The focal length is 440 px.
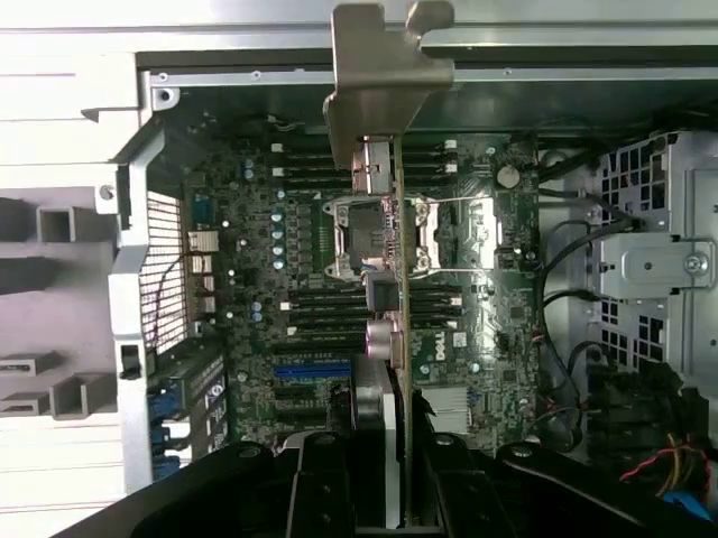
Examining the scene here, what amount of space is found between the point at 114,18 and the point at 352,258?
30.4 centimetres

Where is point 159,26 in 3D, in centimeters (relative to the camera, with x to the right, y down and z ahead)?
(-17.8, -22.3, 39.3)

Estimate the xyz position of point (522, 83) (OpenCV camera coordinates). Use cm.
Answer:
(9.2, -10.7, 24.6)

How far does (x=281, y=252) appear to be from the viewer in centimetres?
38.1

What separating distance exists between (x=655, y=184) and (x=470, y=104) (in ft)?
0.532

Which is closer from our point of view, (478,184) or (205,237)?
(205,237)

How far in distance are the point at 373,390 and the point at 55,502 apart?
0.453m

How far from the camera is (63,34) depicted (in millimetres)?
392

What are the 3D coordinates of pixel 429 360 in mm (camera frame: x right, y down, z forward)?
(64, 78, 401)

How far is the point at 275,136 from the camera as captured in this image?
1.238ft

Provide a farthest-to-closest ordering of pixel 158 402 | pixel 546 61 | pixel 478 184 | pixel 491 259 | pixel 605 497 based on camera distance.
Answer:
1. pixel 478 184
2. pixel 491 259
3. pixel 158 402
4. pixel 546 61
5. pixel 605 497

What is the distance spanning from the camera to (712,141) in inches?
12.37

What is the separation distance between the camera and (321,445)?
104 millimetres

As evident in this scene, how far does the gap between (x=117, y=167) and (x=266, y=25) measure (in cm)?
22.5

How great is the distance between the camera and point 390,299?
130mm

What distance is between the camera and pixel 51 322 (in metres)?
0.402

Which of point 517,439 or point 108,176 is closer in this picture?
point 108,176

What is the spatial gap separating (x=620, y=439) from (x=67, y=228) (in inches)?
19.19

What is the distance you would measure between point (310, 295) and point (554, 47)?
0.257 meters

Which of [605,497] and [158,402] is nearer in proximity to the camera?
[605,497]

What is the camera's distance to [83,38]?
39.3 centimetres

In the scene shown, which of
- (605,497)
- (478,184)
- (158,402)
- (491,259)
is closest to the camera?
(605,497)

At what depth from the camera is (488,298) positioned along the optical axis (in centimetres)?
39.9
